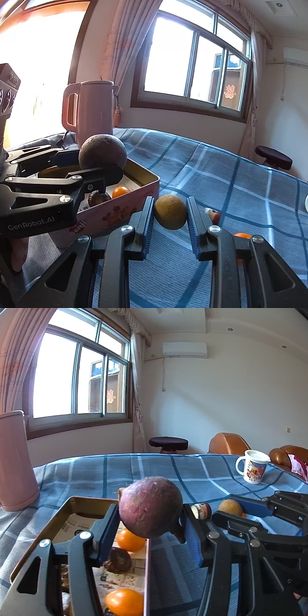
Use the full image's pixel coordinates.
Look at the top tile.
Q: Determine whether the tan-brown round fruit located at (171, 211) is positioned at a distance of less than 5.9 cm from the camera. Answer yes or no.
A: No
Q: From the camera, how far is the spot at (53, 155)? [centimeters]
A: 13.6
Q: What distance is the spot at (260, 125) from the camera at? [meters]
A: 1.958
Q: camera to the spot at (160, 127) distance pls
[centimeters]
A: 137.8
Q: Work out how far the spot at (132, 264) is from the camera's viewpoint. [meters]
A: 0.133
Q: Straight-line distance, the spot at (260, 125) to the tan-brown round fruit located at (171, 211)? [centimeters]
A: 263.0
